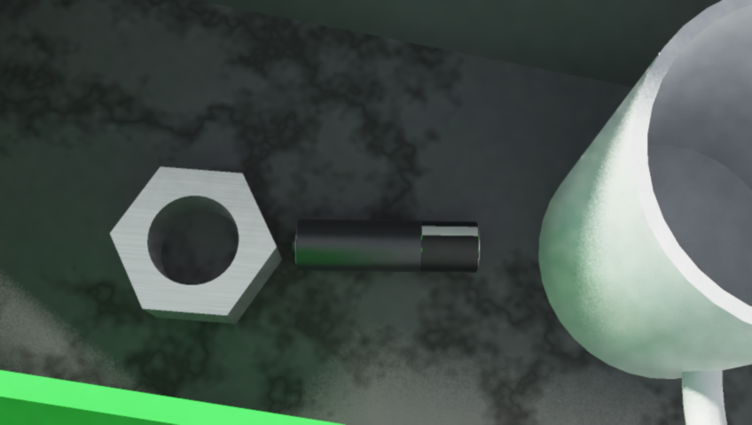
1. How far back from the surface at column 604, row 251 is the nut seen at column 163, row 213 along the optical axis? Give it in centimetres. Roughly is fine. Digits only.
6
2. Out of the surface at column 227, row 153 and the surface at column 636, row 201, which one is the farther away?
surface at column 227, row 153
3. The surface at column 239, row 148 to the surface at column 604, row 251, how far? Give it in centimetres. Roughly is fine. Digits only.
12
4. Compute the depth of the surface at column 239, row 148 in camera coordinates. Give it in centimetres. Roughly is fine. Digits only.
31
5. If I'm looking through this camera, how far away is the surface at column 661, row 301? Give it in centimetres. Roughly is fine. Digits only.
22
6. Check if the surface at column 506, row 55 is closer to camera than the surface at column 575, row 208. Answer yes or no.
No
7. I want to know how far the surface at column 575, row 208 is from the nut seen at column 163, row 213. Give it in centimetres. Roughly is fine. Digits only.
11
